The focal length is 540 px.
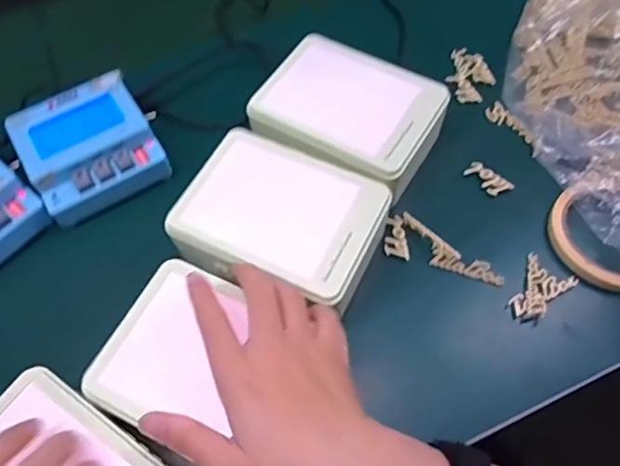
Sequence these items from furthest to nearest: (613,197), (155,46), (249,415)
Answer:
(155,46) > (613,197) > (249,415)

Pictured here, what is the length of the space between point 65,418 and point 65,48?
0.49 m

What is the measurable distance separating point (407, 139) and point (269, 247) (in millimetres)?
140

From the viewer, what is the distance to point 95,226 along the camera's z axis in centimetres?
47.2

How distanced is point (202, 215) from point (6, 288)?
7.39 inches

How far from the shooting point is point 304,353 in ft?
0.99

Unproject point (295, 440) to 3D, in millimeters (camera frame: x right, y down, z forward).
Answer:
(-7, 106, 275)

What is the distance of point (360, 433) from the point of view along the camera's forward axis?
0.918 feet

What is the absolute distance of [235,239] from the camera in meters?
0.37

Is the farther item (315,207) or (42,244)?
(42,244)

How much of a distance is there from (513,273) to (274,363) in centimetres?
22.7

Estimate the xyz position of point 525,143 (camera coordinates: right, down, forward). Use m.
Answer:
(0.189, -0.079, 0.471)

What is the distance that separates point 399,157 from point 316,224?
0.09 m

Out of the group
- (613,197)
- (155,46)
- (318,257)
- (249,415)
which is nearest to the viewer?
(249,415)

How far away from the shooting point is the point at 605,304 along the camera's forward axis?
42.3 centimetres

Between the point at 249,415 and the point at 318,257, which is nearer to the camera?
the point at 249,415

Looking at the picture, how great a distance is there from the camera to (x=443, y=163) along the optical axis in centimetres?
45.9

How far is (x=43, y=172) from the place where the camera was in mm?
418

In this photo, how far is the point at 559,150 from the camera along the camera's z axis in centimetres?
45.3

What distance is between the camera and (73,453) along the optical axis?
0.30 m

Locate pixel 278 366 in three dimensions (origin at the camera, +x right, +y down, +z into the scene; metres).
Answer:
(-0.017, 0.073, 0.294)

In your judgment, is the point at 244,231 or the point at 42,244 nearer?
the point at 244,231
